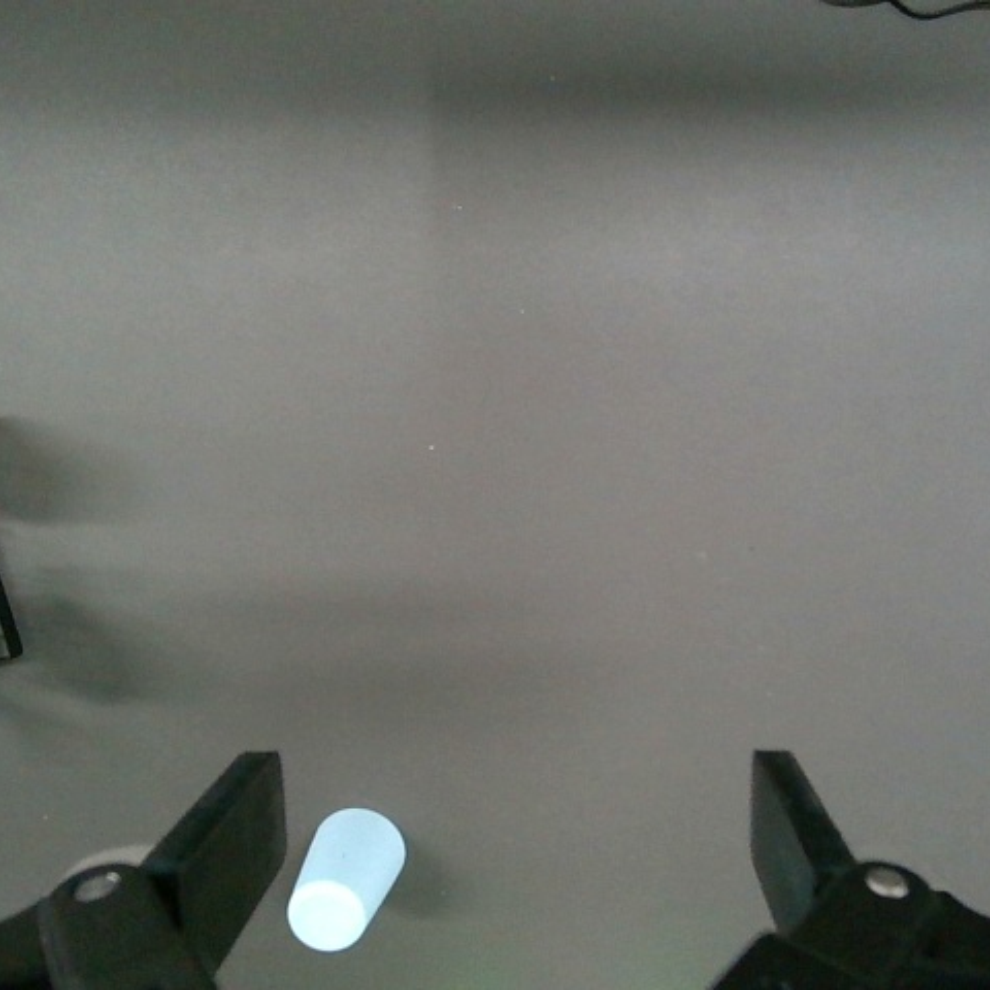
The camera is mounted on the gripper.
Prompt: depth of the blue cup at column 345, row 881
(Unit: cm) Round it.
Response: It's about 57 centimetres away.

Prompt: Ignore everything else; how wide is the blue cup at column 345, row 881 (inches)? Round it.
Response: Somewhere near 3 inches.

